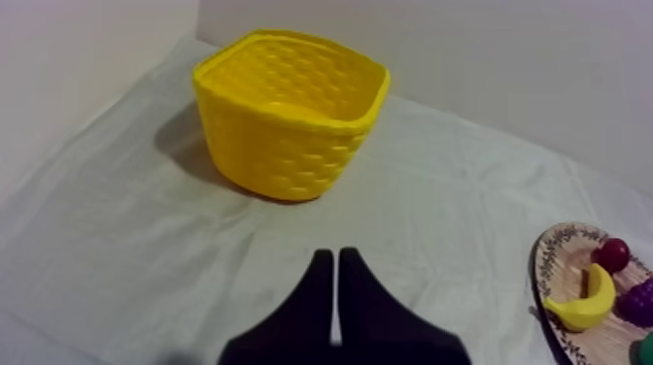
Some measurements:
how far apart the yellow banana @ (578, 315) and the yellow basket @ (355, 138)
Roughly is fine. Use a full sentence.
The estimated distance from the yellow basket @ (355, 138) to the yellow banana @ (578, 315) is 31cm.
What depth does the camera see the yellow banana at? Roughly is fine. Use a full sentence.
Looking through the camera, the yellow banana is about 32cm away.
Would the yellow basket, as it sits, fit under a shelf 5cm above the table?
No.
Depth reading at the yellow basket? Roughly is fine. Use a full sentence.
The depth at the yellow basket is 35cm.
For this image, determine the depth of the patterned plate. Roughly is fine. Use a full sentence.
The camera sees the patterned plate at a depth of 44cm.
